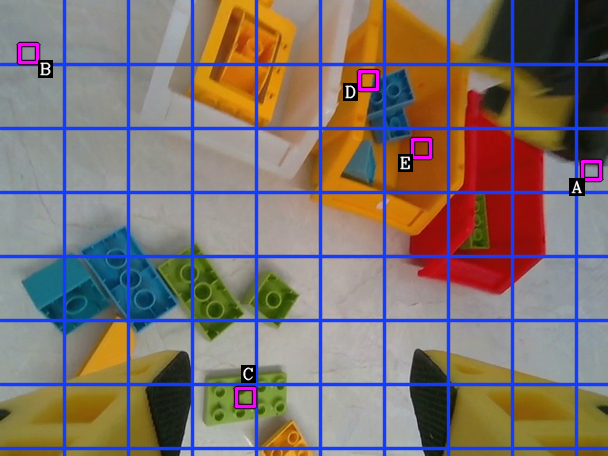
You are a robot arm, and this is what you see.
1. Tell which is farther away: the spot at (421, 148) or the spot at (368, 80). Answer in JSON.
{"value": "spot at (421, 148)"}
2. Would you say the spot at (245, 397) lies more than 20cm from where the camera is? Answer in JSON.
{"value": true}
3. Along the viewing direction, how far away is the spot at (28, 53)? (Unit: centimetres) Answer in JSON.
{"value_cm": 24.9}
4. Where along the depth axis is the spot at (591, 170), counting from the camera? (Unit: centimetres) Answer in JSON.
{"value_cm": 61.6}
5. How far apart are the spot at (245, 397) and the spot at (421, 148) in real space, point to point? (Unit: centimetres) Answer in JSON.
{"value_cm": 27.5}
